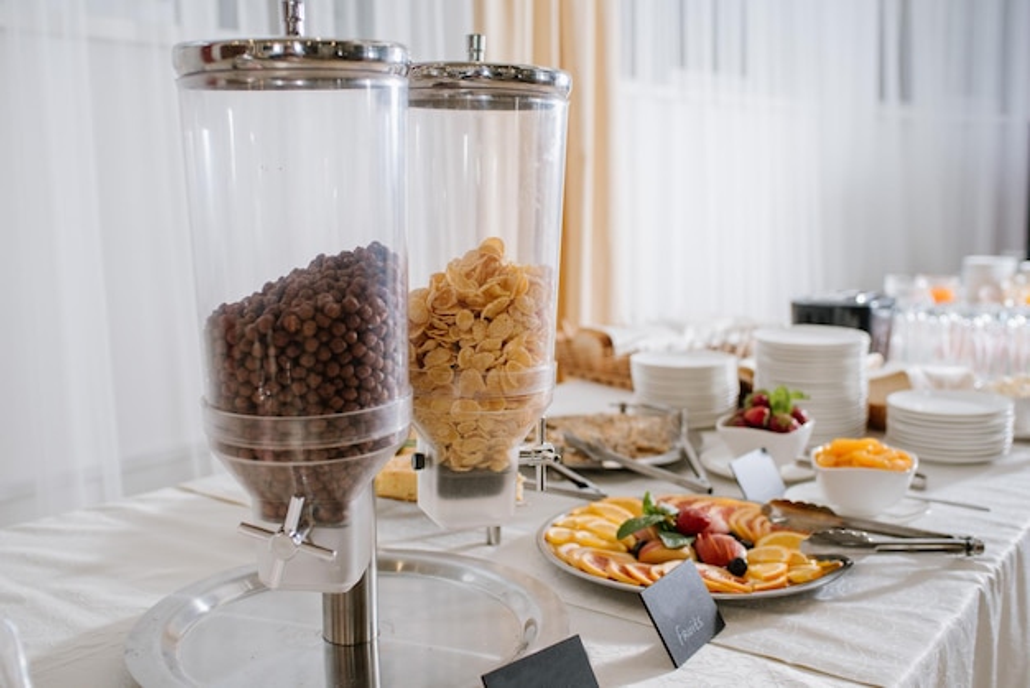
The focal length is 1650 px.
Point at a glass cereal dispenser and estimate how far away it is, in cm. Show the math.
Location: (301, 287)
Endpoints: (292, 35), (316, 588)
Apparent size = √((316 - 292)² + (588 - 35)²) = 554 px
Real size ≈ 44.9 cm
Depth = focal length · real size / apparent size = 1650 · 44.9 / 554 = 133.7 cm
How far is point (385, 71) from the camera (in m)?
1.32
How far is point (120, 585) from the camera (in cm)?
170.8
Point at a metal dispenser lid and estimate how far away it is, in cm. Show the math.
Location: (285, 63)
Endpoints: (173, 65), (408, 60)
Apparent size = √((408 - 173)² + (65 - 60)²) = 235 px
Real size ≈ 18.6 cm
Depth = focal length · real size / apparent size = 1650 · 18.6 / 235 = 130.6 cm
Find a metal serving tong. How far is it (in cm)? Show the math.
Location: (861, 532)
Endpoints: (762, 511), (983, 552)
Apparent size = √((983 - 762)² + (552 - 511)²) = 225 px
Real size ≈ 24.2 cm
Depth = focal length · real size / apparent size = 1650 · 24.2 / 225 = 177.5 cm
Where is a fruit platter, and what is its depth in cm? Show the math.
Location: (682, 539)
Endpoints: (540, 532), (849, 562)
Apparent size = √((849 - 540)² + (562 - 532)²) = 310 px
Real size ≈ 32.9 cm
Depth = focal length · real size / apparent size = 1650 · 32.9 / 310 = 175.1 cm
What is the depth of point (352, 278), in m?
1.34
